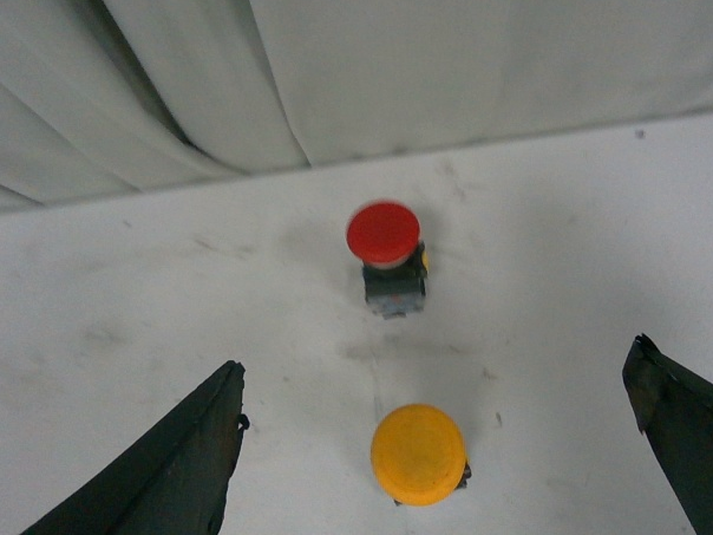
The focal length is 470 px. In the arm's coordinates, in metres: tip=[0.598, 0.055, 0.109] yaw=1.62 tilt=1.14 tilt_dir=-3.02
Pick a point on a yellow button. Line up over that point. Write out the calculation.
Yellow button: pixel (419, 452)
Going straight down, the gripper lands at: (436, 463)
Error right in the image ≈ -0.006 m
Error up in the image ≈ 0.004 m
Image right, in the arm's axes = (cos(yaw), sin(yaw)) = (cos(1.62), sin(1.62)) = (-0.049, 0.999)
Image up, in the arm's axes = (-sin(yaw), cos(yaw)) = (-0.999, -0.049)
Move = error right · image right + error up · image up = -0.006 · (-0.049, 0.999) + 0.004 · (-0.999, -0.049) = (-0.004, -0.006) m
Goal = tip + move = (0.598, 0.055) + (-0.004, -0.006) = (0.594, 0.049) m
Length of the move = √((-0.004)² + (-0.006)²) = 0.007 m
Lined up already (within 0.02 m)? 0.007 < 0.02, so yes
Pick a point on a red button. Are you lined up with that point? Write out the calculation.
Red button: pixel (386, 255)
Going straight down, the gripper lands at: (436, 463)
Error right in the image ≈ -0.018 m
Error up in the image ≈ 0.097 m
Image right, in the arm's axes = (cos(yaw), sin(yaw)) = (cos(1.62), sin(1.62)) = (-0.049, 0.999)
Image up, in the arm's axes = (-sin(yaw), cos(yaw)) = (-0.999, -0.049)
Move = error right · image right + error up · image up = -0.018 · (-0.049, 0.999) + 0.097 · (-0.999, -0.049) = (-0.096, -0.023) m
Goal = tip + move = (0.598, 0.055) + (-0.096, -0.023) = (0.502, 0.032) m
Length of the move = √((-0.096)² + (-0.023)²) = 0.099 m
Lined up (within 0.02 m)? 0.099 ≥ 0.02, so no
